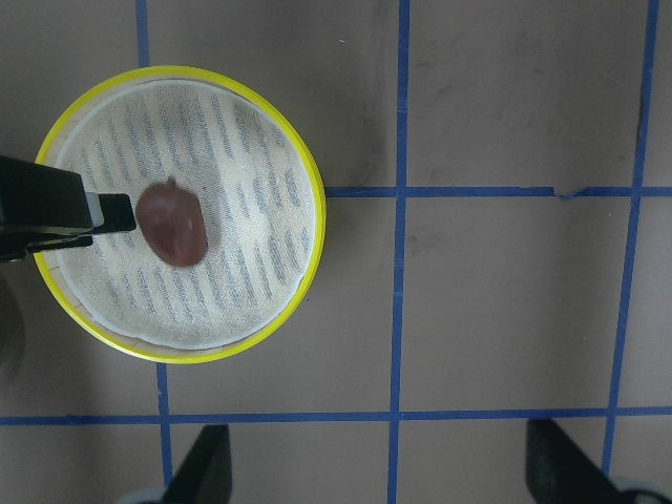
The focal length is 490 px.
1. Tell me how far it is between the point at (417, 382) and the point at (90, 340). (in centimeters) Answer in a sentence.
In the real scene, the point at (417, 382) and the point at (90, 340) are separated by 34.0 centimeters, point to point.
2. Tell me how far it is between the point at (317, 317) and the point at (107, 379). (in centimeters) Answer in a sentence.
In the real scene, the point at (317, 317) and the point at (107, 379) are separated by 22.8 centimeters, point to point.
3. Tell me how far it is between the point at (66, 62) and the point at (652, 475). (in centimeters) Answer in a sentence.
In the real scene, the point at (66, 62) and the point at (652, 475) are separated by 74.6 centimeters, point to point.
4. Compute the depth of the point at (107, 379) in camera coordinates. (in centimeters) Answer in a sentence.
From where the picture was taken, the point at (107, 379) is about 50.3 centimeters away.
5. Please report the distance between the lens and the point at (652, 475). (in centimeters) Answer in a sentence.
The scene depth at the point at (652, 475) is 54.1 centimeters.
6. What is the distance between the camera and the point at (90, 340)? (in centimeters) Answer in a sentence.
Relative to the camera, the point at (90, 340) sits at a depth of 49.5 centimeters.
